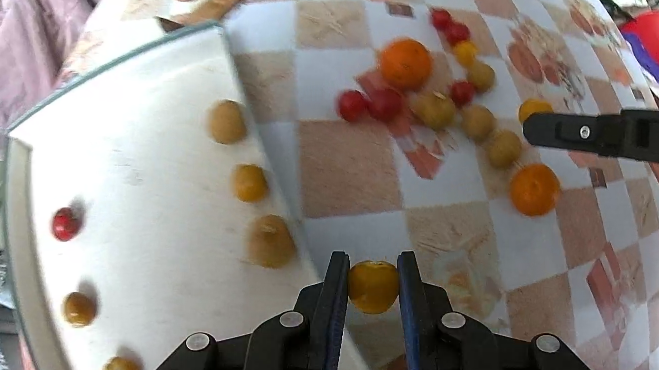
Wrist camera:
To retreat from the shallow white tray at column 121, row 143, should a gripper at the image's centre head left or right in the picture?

Right.

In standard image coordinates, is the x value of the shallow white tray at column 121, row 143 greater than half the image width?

No.

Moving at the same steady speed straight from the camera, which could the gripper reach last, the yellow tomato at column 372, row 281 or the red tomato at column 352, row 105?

The red tomato.

